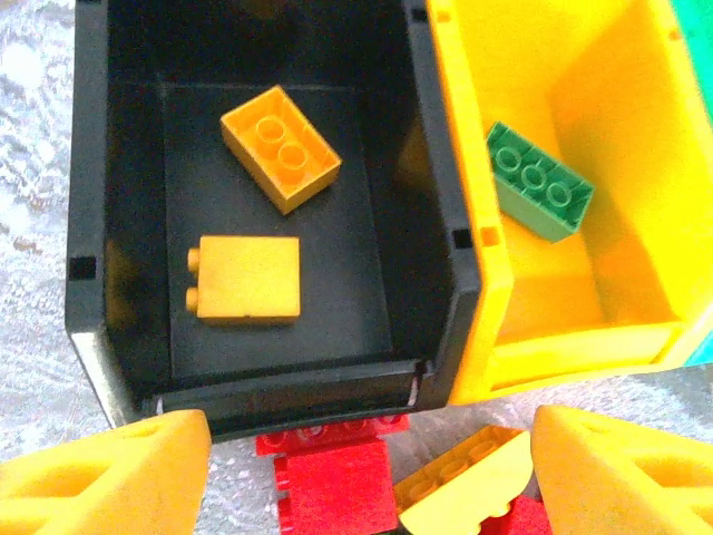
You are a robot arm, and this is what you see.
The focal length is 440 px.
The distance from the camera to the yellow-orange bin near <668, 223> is 7.7 inches.
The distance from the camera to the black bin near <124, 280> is 5.2 inches.
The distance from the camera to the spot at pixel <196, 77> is 8.5 inches.
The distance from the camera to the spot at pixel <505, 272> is 5.6 inches.
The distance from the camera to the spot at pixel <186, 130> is 8.4 inches.
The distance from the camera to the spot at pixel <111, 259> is 4.9 inches.
